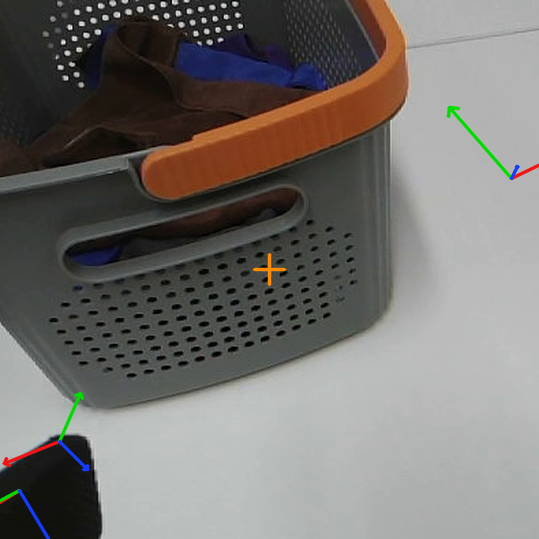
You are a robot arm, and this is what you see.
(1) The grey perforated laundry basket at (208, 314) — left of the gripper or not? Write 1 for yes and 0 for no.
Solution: 1
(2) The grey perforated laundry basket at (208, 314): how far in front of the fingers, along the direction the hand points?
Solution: 25 cm.
